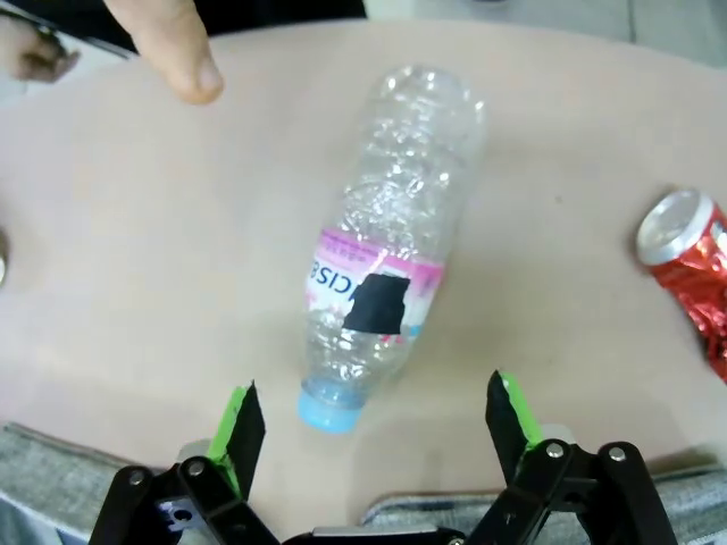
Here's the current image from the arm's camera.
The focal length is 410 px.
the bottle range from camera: 15.8 centimetres
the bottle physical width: 5.4 centimetres
